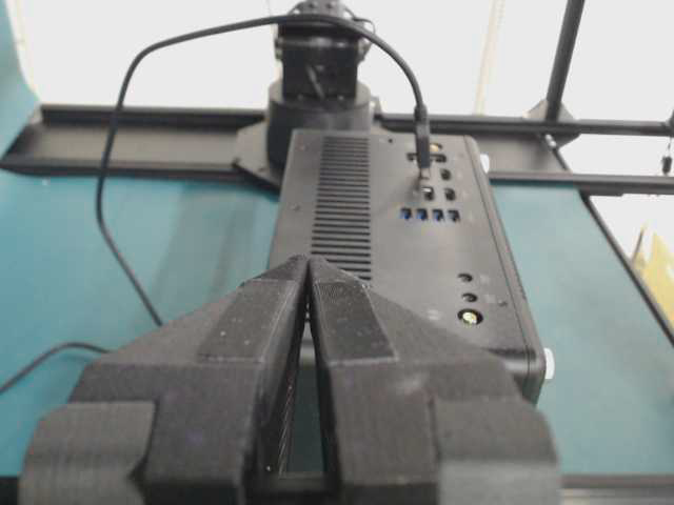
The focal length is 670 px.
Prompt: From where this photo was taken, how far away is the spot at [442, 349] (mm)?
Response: 72 millimeters

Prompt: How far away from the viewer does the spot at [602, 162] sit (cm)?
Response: 84.3 centimeters

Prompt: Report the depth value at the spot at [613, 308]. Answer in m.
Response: 0.575 meters

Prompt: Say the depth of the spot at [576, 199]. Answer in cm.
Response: 74.1 centimeters

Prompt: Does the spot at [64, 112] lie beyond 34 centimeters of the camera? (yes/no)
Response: yes

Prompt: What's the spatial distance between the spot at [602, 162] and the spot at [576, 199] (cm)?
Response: 13.6 centimeters

